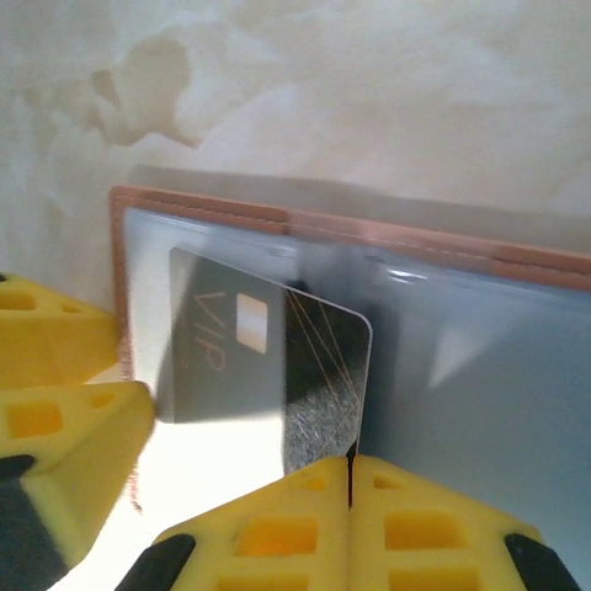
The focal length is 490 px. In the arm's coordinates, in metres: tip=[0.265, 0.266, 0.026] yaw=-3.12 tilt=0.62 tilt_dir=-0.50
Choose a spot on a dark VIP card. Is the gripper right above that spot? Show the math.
Dark VIP card: pixel (260, 347)
Where the gripper would land: (373, 460)
Error right in the picture ≈ -0.021 m
Error up in the picture ≈ 0.024 m
Picture right, in the arm's axes = (cos(yaw), sin(yaw)) = (cos(-3.12), sin(-3.12)) = (-1.000, -0.022)
Picture up, in the arm's axes = (-sin(yaw), cos(yaw)) = (0.022, -1.000)
Move = error right * picture right + error up * picture up = -0.021 * (-1.000, -0.022) + 0.024 * (0.022, -1.000) = (0.022, -0.024) m
New position = tip + move = (0.265, 0.266) + (0.022, -0.024) = (0.287, 0.242) m
Length of the move = sqrt(0.022^2 + (-0.024)^2) = 0.033 m
Lined up (within 0.02 m)? 0.033 >= 0.02, so no
